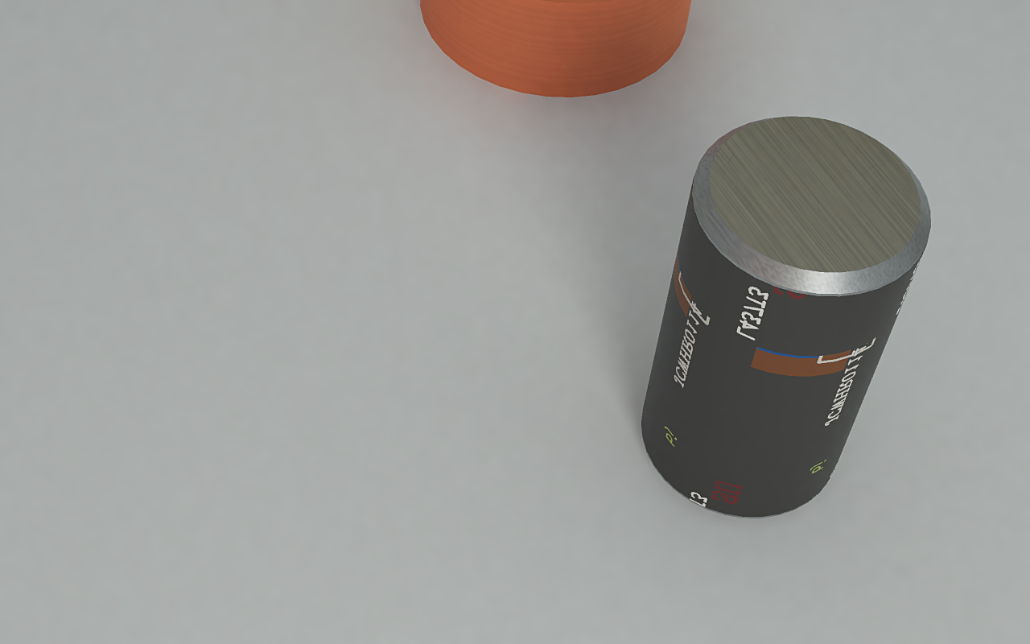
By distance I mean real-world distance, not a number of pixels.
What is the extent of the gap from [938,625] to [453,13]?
0.293 meters

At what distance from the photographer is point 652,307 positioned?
0.557 metres

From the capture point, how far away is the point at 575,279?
0.563 m

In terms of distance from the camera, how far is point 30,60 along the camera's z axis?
2.018ft

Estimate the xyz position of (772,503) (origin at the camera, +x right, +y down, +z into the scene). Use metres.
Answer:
(0.081, 0.057, 0.495)

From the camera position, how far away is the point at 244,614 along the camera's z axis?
474mm

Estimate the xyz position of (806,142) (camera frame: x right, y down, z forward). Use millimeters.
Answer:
(82, -51, 440)

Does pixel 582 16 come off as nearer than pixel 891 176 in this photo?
No

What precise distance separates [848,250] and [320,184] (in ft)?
0.771

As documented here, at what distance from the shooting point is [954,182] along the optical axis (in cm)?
60.5

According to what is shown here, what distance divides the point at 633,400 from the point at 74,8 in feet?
0.941

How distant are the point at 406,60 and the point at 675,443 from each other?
0.721 feet

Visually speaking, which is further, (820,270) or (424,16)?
(424,16)

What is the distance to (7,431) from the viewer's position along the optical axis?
509mm

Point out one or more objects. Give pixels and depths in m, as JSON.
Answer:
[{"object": "can", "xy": [779, 311], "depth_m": 0.420}]

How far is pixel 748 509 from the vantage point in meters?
0.497

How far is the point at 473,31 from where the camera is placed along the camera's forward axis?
0.609 meters

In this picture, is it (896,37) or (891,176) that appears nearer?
(891,176)
